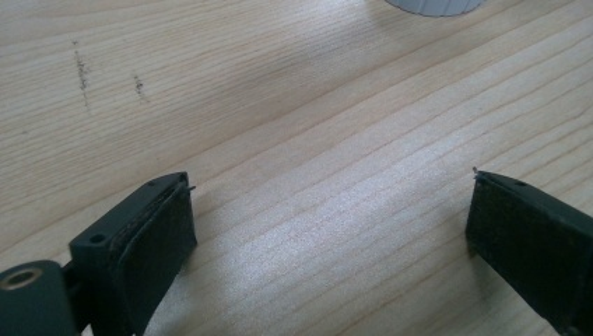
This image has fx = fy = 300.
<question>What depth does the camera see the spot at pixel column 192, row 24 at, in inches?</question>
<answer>5.4 inches, roughly.</answer>
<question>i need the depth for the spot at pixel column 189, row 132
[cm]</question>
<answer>It's about 11.4 centimetres away.</answer>
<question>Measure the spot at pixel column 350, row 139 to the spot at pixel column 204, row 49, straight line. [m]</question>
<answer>I'd say 0.074 metres.</answer>
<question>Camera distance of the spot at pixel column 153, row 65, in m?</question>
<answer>That's 0.127 metres.</answer>
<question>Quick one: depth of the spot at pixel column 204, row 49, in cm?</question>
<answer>It's roughly 13.1 centimetres from the lens.</answer>
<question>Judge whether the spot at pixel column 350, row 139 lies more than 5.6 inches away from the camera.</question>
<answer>no</answer>
